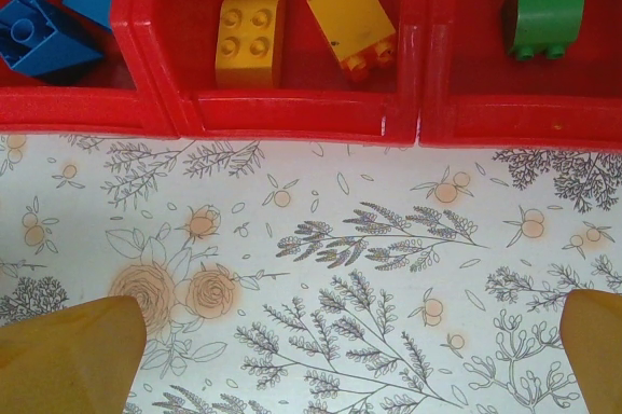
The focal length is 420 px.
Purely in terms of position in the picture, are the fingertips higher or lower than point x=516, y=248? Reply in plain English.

In the picture, the fingertips appear lower than point x=516, y=248.

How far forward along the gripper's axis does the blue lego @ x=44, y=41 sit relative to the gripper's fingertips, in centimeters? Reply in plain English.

The approach-axis offset between the TCP and the blue lego @ x=44, y=41 is 15.1 centimeters.

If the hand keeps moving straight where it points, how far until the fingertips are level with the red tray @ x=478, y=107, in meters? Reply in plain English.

For the fingertips to be even with the red tray @ x=478, y=107, the arm must advance 0.107 meters.

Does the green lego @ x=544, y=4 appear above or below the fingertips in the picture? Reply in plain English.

The green lego @ x=544, y=4 appears above the fingertips in the picture.

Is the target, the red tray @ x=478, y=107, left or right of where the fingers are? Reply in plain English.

To line up with the red tray @ x=478, y=107, the gripper must shift right.

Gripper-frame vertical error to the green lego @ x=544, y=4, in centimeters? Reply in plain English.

The up/down offset of the green lego @ x=544, y=4 from the tool axis, in gripper coordinates, is 5.2 centimeters up.

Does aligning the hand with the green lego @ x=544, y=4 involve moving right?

yes

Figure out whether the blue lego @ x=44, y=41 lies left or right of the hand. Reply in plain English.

Relative to the gripper, the blue lego @ x=44, y=41 is on the left.

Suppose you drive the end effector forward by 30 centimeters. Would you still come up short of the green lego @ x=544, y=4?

no

